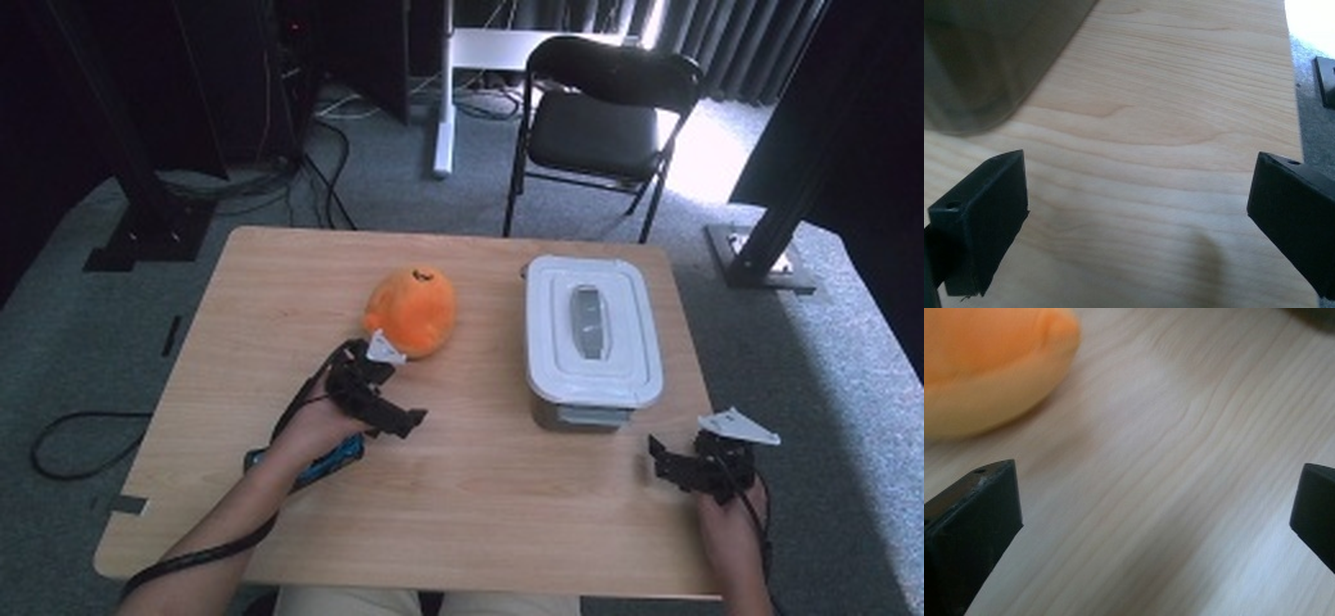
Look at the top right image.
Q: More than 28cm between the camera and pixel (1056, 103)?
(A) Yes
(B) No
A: B
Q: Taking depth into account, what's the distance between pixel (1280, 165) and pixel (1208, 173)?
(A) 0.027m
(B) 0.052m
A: B
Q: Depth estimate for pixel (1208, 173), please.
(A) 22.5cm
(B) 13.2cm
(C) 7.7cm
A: B
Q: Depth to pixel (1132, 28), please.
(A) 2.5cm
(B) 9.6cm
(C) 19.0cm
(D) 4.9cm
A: C
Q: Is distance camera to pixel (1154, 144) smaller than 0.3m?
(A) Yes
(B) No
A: A
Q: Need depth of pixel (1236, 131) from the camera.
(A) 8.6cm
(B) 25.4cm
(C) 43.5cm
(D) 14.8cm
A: D
